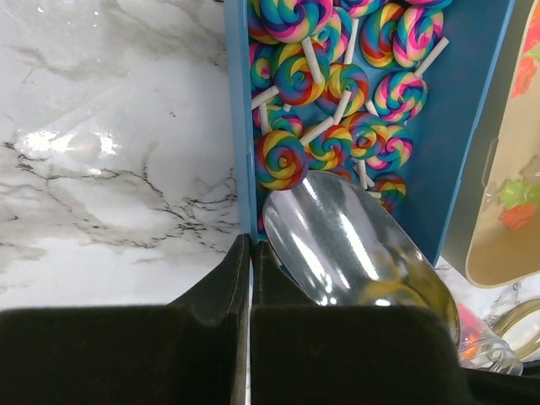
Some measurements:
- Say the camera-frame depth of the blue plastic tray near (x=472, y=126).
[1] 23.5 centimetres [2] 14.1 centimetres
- [2] 14.1 centimetres
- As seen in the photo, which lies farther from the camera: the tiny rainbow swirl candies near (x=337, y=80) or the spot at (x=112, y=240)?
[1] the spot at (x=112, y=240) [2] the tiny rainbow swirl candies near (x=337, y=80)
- [1] the spot at (x=112, y=240)
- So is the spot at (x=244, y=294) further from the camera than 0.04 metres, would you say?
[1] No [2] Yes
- [2] Yes
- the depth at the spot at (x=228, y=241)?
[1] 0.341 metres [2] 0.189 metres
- [2] 0.189 metres
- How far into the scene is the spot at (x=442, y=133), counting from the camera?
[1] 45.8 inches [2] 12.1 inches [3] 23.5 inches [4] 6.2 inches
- [4] 6.2 inches
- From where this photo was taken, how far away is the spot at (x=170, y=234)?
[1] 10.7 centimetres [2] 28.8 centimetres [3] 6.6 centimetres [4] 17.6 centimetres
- [4] 17.6 centimetres
